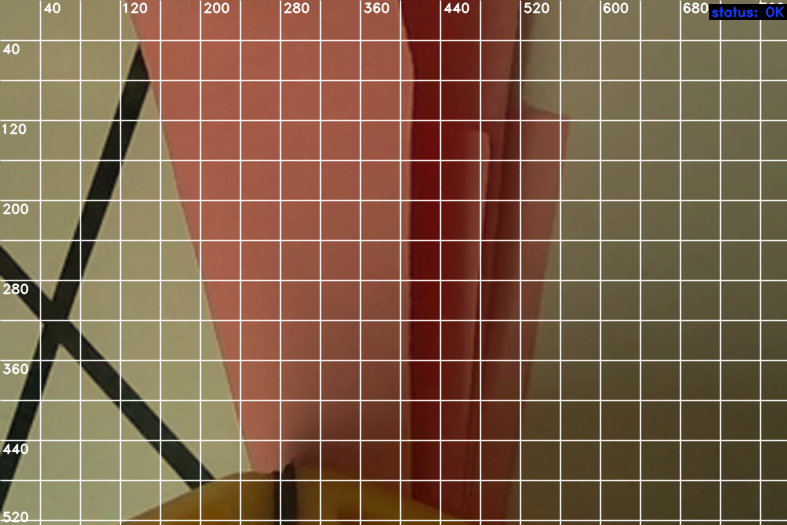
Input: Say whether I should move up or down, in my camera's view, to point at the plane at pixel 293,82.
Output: Up.
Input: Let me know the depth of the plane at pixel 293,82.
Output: 3.6 inches.
